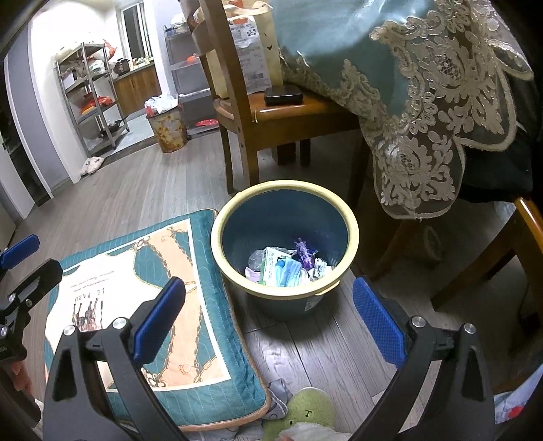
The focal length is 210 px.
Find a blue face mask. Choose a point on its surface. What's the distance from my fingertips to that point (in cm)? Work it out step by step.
Where the fingertips would meet: pixel (271, 279), depth ~ 12.9 cm
Blue face mask: pixel (287, 268), depth ~ 44.8 cm
Ahead = object depth - fingertip depth = 44.8 - 12.9 = 31.9 cm
Right of the fingertips ~ 3.8 cm
Down from the fingertips ~ 6.6 cm
Distance = sqrt(ahead**2 + right**2 + down**2) = sqrt(31.9**2 + 3.8**2 + 6.6**2) = 32.8 cm
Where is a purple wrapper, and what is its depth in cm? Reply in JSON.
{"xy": [302, 250], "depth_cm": 50.5}
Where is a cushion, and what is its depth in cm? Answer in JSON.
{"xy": [202, 374], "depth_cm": 22.5}
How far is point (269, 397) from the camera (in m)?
0.231
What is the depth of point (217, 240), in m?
0.355
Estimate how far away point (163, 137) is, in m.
1.159
